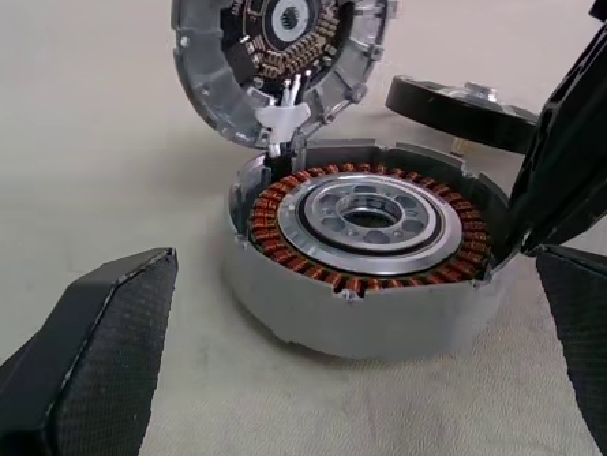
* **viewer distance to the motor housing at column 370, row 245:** 15 centimetres
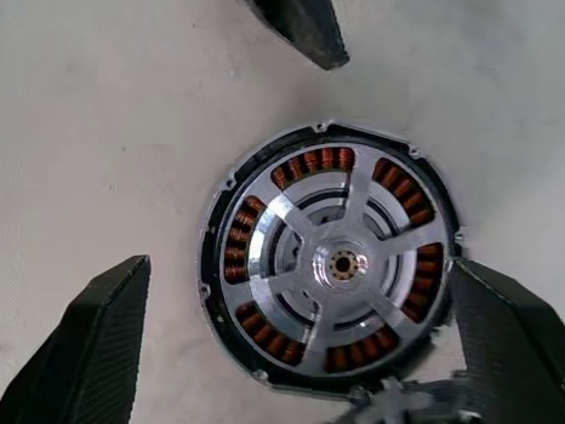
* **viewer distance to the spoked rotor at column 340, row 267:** 16 centimetres
